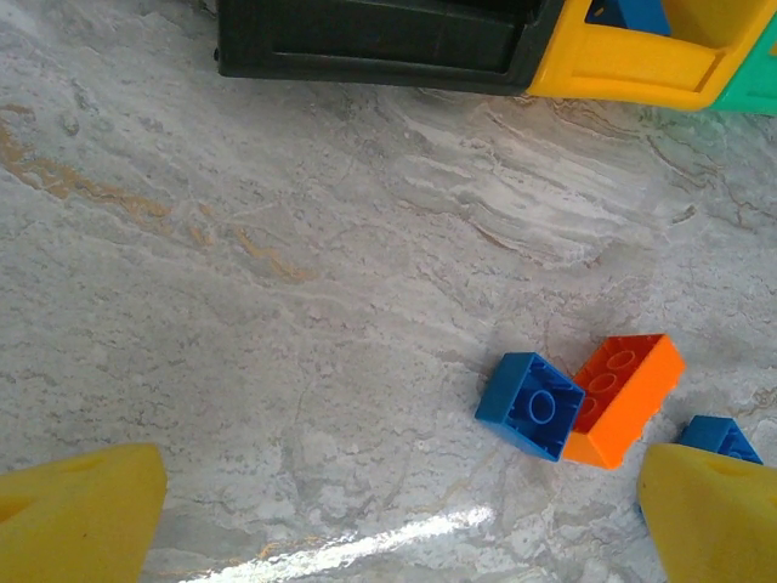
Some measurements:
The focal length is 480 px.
> If one sentence says the blue brick at column 529, row 403 is not left of centre and another says the blue brick at column 529, row 403 is not right of centre, which sentence is correct, the first or the second?
the first
> Looking at a transparency of this image from its reverse side, is the blue brick at column 529, row 403 to the right or left?
left
> Were the orange brick at column 629, row 375 exchanged with an item placed at the very middle of the picture, in which direction, right or left, would the item be carried?
right
